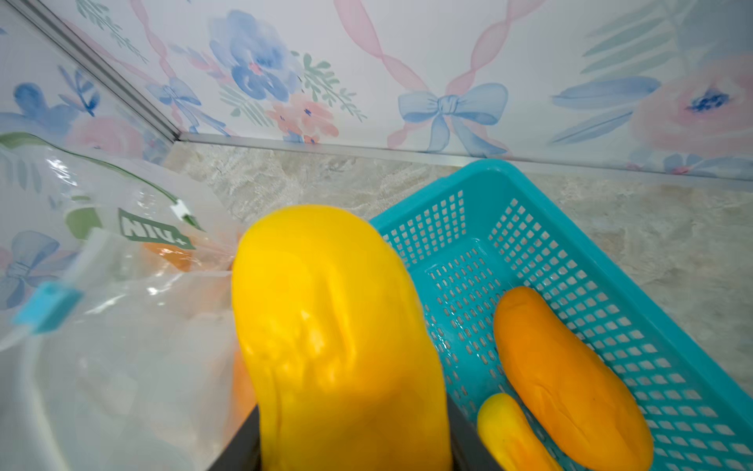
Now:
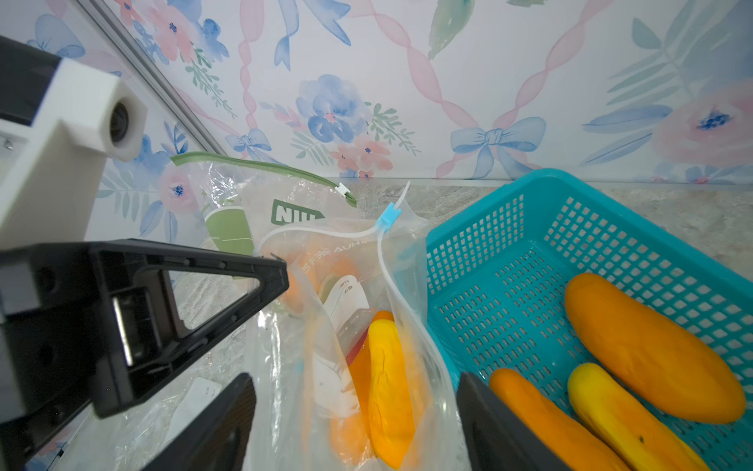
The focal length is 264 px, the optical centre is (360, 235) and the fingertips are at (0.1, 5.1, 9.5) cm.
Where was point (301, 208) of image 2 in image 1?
[151, 222]
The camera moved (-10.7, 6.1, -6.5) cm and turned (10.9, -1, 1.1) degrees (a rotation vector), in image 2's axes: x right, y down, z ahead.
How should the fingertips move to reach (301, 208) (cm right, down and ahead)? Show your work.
In image 1: (151, 222)
Lens distortion: small
With the camera's turn undone = (151, 222) rotated by (-10.9, 1, -1.1) degrees = (157, 276)
Parallax in x = 157 − 301 = -144 px
Pixels from centre = 157 − 360 = -203 px
Depth = (focal length × move right − pixels from centre × move ahead) ÷ parallax = (264 × (-10.7) − (-203) × (-6.5)) ÷ (-144) = (-2824.8 − 1319.5) ÷ (-144) = -4144.3 ÷ (-144) = 28.8 cm
Right of the camera = (x − centre x) × depth ÷ focal length = (301 − 360) × 28.8 ÷ 264 = -6.4 cm
Down from the camera = (y − centre y) × depth ÷ focal length = (208 − 235) × 28.8 ÷ 264 = -2.9 cm
From the fingertips = (right, down, depth) − fingertips = (-6.4, -2.9, 28.8) − (0.1, 5.1, 9.5) = (-6.5, -8.0, 19.3) cm
Between the fingers? no
